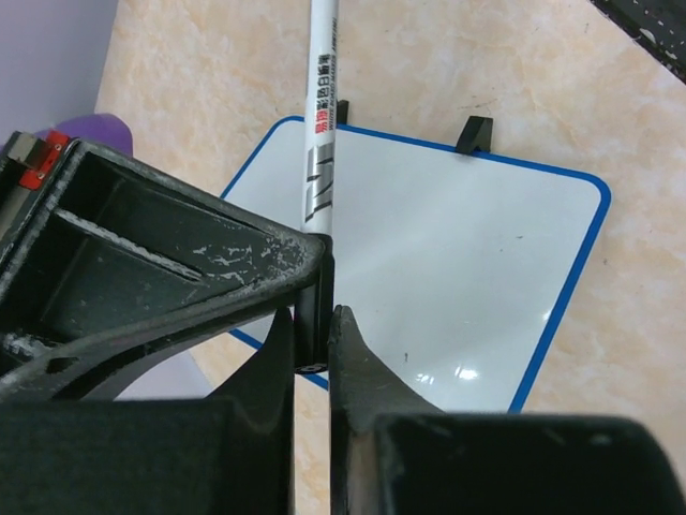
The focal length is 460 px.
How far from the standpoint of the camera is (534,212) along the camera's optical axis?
32.0 centimetres

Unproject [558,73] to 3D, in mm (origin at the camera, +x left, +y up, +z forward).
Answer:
(-153, 131, 336)

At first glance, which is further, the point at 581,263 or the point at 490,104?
the point at 490,104

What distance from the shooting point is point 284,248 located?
0.13 meters

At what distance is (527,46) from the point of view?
1.123ft

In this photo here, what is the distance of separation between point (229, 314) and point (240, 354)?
0.57 metres

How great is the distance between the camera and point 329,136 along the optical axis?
15.2cm

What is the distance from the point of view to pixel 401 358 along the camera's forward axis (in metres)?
0.30

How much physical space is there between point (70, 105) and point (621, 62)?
0.80m

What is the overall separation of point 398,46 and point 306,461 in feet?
1.79

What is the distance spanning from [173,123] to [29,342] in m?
0.56

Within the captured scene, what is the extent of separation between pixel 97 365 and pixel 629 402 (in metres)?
0.39

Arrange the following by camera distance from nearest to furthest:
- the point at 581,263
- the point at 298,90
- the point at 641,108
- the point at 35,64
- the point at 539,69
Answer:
1. the point at 581,263
2. the point at 641,108
3. the point at 539,69
4. the point at 298,90
5. the point at 35,64

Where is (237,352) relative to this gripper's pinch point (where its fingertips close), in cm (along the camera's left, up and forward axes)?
(15.0, -12.3, 53.6)

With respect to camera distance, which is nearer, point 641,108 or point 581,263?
point 581,263

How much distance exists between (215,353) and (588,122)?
0.60 m

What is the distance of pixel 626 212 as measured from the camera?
0.34 meters

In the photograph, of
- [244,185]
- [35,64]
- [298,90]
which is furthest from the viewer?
[35,64]

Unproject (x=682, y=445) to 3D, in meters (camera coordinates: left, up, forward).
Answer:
(-0.254, -0.141, 0.358)

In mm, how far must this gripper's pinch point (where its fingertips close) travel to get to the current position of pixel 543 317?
186

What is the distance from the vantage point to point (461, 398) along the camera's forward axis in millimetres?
273

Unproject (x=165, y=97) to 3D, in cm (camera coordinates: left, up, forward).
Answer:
(24.1, 21.8, 61.4)

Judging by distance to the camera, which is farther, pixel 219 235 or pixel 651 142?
pixel 651 142

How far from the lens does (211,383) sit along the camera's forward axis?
2.505 ft

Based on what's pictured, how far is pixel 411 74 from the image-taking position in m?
0.40

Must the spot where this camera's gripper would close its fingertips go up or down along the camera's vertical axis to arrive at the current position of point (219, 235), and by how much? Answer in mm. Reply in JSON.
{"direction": "up", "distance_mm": 26}

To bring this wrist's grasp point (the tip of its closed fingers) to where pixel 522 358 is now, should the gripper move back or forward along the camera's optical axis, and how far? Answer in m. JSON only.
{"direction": "forward", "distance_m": 0.125}
